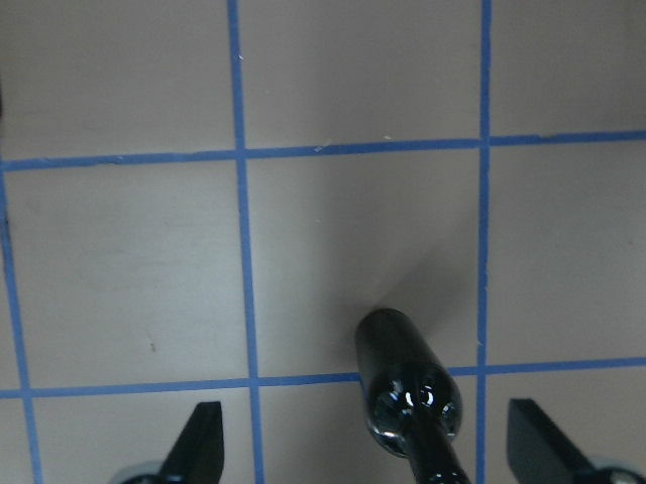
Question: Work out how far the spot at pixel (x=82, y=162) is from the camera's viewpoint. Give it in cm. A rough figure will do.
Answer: 44 cm.

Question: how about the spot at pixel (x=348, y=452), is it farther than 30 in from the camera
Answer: No.

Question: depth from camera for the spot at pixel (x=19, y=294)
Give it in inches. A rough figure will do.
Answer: 18 in.

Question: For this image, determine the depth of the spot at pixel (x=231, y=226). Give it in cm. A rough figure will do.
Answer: 45 cm.

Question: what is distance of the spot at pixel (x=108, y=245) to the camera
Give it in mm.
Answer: 450 mm.

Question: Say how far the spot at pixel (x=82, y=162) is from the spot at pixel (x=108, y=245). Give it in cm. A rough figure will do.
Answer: 8 cm.

